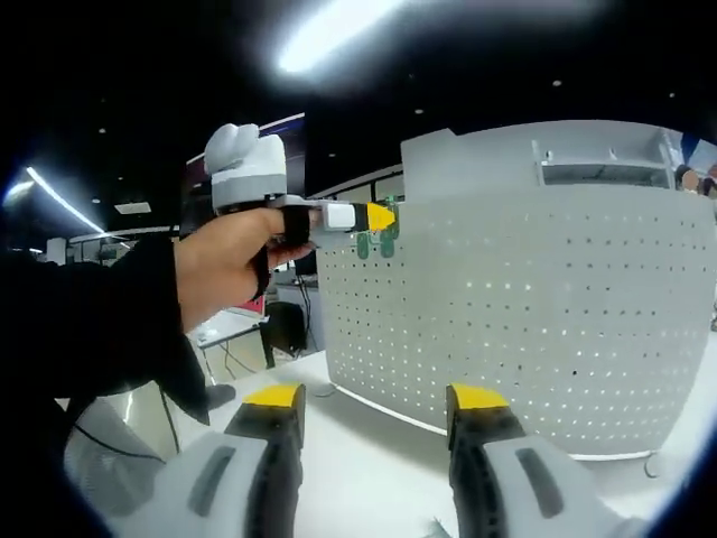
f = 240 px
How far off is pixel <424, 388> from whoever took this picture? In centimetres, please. Approximately 34.2 centimetres.
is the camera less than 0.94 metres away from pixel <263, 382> Yes.
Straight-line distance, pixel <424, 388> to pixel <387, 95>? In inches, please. Approximately 106.9 inches.
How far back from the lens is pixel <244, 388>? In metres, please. Approximately 0.475 metres.
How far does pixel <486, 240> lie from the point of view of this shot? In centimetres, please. Approximately 26.2 centimetres.
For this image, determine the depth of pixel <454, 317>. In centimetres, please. Approximately 30.0 centimetres.
